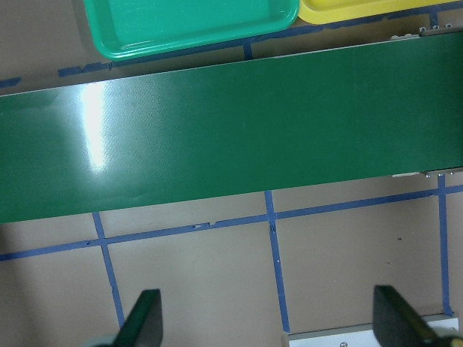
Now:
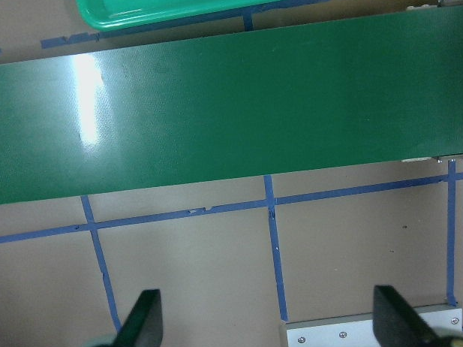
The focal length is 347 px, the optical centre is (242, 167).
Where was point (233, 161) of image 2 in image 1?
[235, 178]
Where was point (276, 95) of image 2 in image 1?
[274, 118]
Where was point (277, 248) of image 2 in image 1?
[278, 260]
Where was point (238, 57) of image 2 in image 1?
[238, 84]
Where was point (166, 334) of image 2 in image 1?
[172, 346]
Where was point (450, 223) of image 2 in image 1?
[443, 235]
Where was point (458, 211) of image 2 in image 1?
[450, 223]
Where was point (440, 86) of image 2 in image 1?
[424, 107]
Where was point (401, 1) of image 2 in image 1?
[386, 31]
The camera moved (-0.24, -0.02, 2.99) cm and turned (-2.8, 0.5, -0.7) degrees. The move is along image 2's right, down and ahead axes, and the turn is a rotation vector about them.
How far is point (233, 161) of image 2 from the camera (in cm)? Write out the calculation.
Same point in image 1: (235, 178)
Lens distortion: small
With the camera's turn undone = (235, 178) rotated by (2.8, -0.5, 0.7) degrees = (232, 161)
Parallax in x = 232 − 233 = -1 px, too small to triangulate
Estimated depth ≈ 37.5 cm
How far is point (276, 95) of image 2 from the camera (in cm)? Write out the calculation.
Same point in image 1: (274, 118)
Lens distortion: small
With the camera's turn undone = (274, 118) rotated by (2.8, -0.5, 0.7) degrees = (272, 101)
Parallax in y = 101 − 95 = 6 px, too small to triangulate
Estimated depth ≈ 36.0 cm
